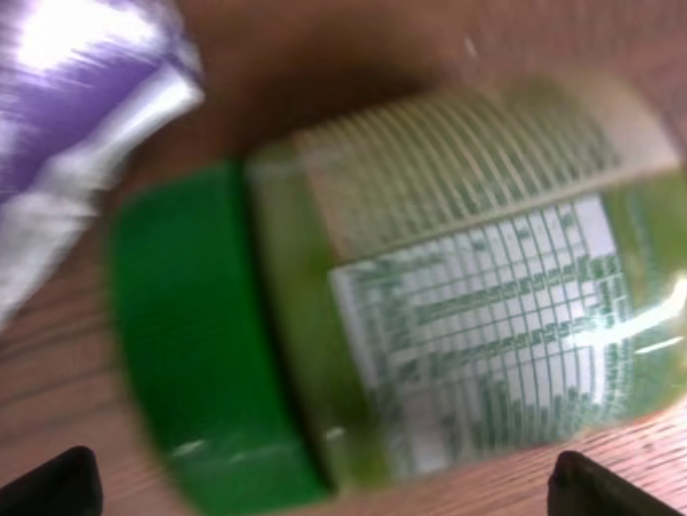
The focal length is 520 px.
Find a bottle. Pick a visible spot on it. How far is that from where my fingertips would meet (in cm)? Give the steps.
Where the fingertips would meet: pixel (321, 478), depth ≈ 9.5 cm
Bottle: pixel (417, 287), depth ≈ 6.9 cm
Forward = object depth - fingertip depth = 6.9 - 9.5 = -2.6 cm
Right of the fingertips ≈ 1.3 cm
Down from the fingertips ≈ -3.5 cm
Distance = sqrt(forward^2 + right^2 + down^2) = sqrt((-2.6)^2 + 1.3^2 + (-3.5)^2) = 4.5 cm
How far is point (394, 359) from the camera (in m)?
0.07
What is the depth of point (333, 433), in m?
0.07
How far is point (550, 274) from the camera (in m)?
0.07
